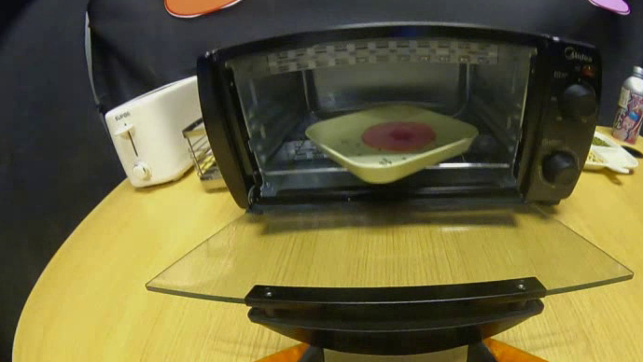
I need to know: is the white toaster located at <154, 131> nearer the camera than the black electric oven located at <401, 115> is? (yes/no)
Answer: No.
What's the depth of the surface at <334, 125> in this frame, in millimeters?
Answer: 317
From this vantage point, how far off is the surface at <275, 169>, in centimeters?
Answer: 29.2
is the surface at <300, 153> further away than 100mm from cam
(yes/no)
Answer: Yes.
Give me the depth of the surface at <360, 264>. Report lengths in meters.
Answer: 0.226
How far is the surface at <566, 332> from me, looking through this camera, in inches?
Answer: 4.8
